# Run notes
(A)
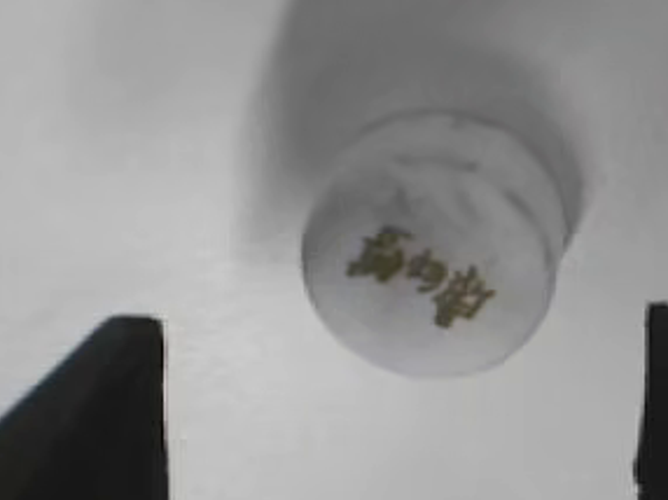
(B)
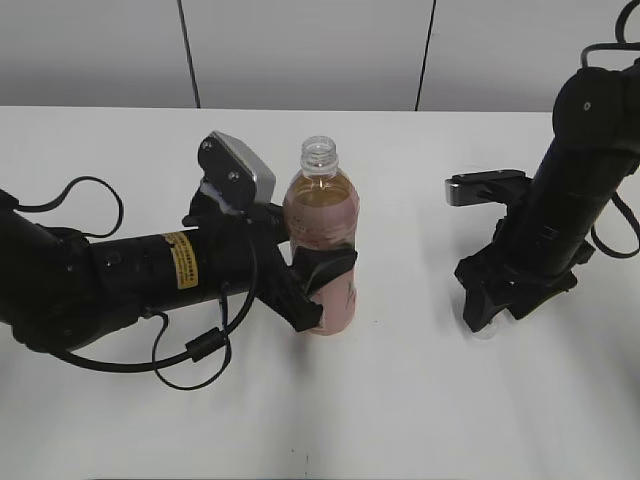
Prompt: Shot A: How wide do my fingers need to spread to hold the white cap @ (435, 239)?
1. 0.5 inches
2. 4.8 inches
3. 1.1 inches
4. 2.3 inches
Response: 3

